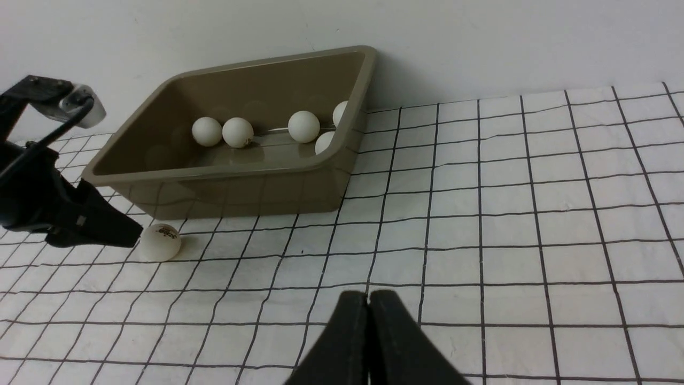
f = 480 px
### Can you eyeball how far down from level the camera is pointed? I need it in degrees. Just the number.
38

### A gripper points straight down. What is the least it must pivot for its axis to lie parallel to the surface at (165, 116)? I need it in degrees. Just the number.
8

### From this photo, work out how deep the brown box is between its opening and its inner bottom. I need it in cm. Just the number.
9.0

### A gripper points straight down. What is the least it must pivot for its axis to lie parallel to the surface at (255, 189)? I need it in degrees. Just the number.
16

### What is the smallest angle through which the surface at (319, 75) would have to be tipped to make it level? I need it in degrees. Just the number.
86

